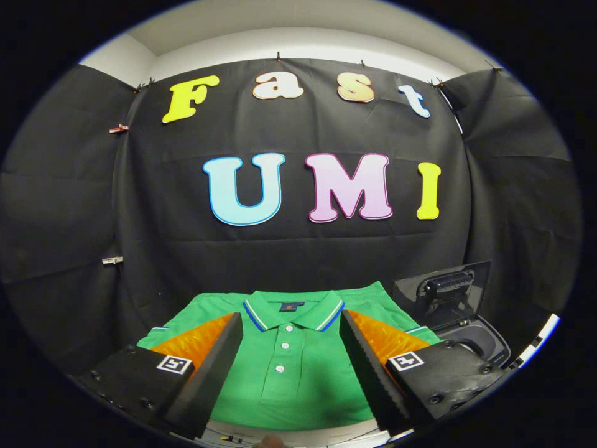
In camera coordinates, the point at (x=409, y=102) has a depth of 787 millimeters.
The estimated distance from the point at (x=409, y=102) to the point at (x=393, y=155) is 442 millimeters.
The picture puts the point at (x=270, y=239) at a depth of 795 millimeters.
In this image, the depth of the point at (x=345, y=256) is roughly 813 millimeters.
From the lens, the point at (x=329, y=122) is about 778 millimeters away.
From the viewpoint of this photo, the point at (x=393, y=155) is 801 millimeters away.
